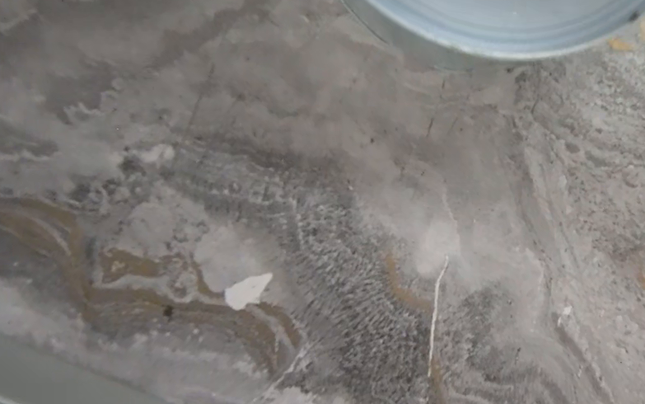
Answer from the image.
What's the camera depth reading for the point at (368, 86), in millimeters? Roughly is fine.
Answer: 147
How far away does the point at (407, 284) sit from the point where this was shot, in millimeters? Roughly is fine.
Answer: 154
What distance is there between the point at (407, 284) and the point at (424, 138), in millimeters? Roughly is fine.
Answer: 38
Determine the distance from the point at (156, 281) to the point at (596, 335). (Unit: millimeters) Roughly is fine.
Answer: 122
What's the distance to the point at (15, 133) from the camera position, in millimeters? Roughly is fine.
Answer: 160
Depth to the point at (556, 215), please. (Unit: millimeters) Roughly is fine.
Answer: 145
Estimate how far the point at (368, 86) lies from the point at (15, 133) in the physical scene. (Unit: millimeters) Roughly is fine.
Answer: 81
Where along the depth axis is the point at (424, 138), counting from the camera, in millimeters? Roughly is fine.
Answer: 147
